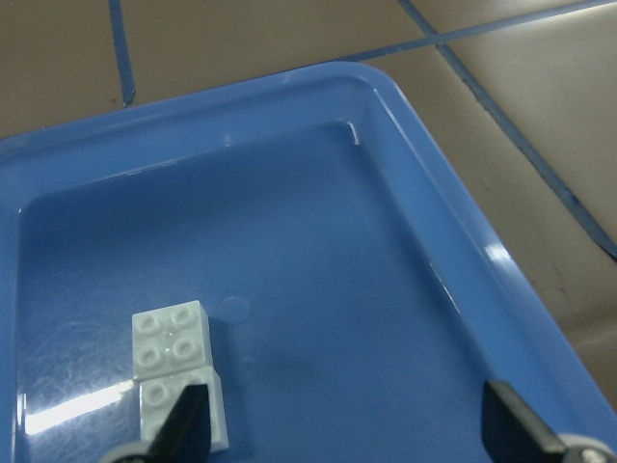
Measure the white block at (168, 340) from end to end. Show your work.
Real size ~ 3.3 cm
Edges: (133, 348), (208, 332)
Size in the image = sqrt((208 - 133)**2 + (348 - 332)**2) = 77 px
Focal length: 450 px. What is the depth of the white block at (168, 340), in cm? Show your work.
Distance from the camera = focal length * real size / size in the image = 450 * 3.3 / 77 = 19.3 cm
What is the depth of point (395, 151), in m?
0.26
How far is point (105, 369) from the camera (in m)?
0.22
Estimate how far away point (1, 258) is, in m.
0.25
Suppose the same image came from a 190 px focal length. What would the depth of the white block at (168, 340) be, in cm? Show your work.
Distance from the camera = focal length * real size / size in the image = 190 * 3.3 / 77 = 8.1 cm
